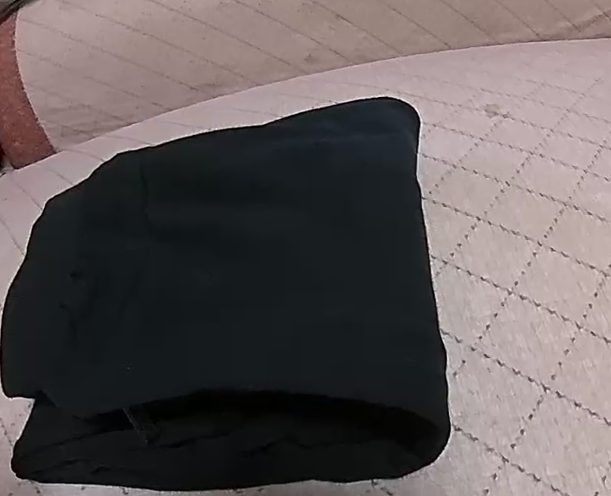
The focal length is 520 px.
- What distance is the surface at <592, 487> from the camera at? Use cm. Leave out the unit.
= 13.9
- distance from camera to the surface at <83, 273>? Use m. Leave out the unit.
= 0.221
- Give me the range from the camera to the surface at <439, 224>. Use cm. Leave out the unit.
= 25.7
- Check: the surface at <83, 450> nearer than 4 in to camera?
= No
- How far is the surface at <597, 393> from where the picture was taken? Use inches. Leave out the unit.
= 6.5
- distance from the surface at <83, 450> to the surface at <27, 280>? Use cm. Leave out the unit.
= 9.3
